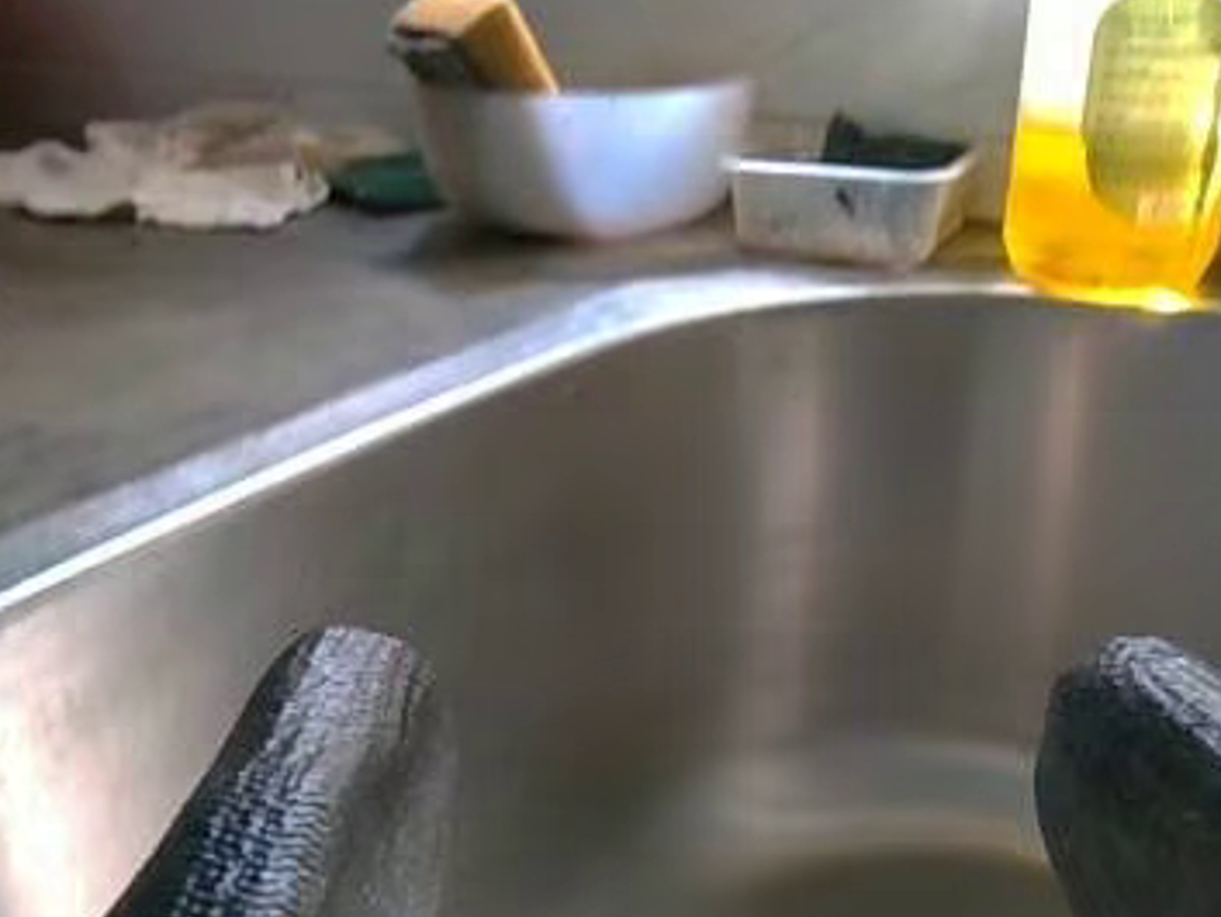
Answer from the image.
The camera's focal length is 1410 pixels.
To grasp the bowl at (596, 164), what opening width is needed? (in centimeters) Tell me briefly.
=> For the bowl at (596, 164), the width is 5.1 cm.
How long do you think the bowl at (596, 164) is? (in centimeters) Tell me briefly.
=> The estimated length of the bowl at (596, 164) is 10.8 cm.
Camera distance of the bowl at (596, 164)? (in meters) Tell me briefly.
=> The range from the camera to the bowl at (596, 164) is 0.480 m.
